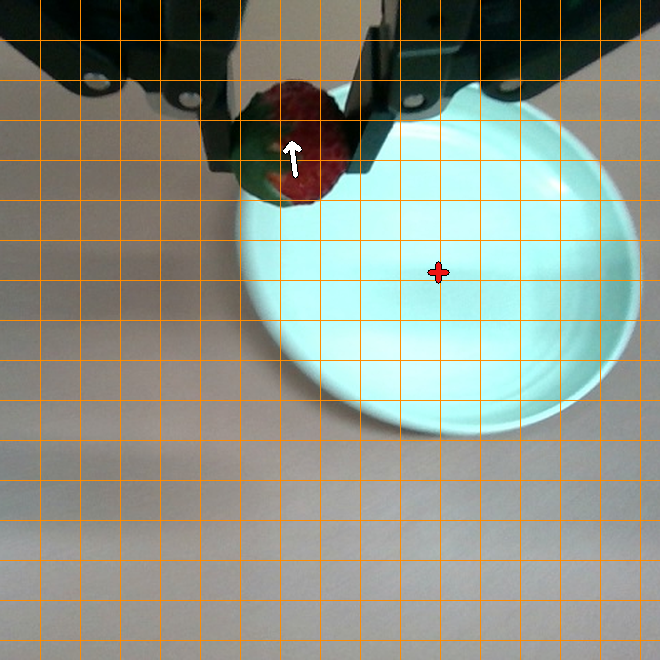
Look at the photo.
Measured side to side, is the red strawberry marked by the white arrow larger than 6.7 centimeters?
No

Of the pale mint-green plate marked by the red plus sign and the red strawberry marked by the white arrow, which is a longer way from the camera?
pale mint-green plate

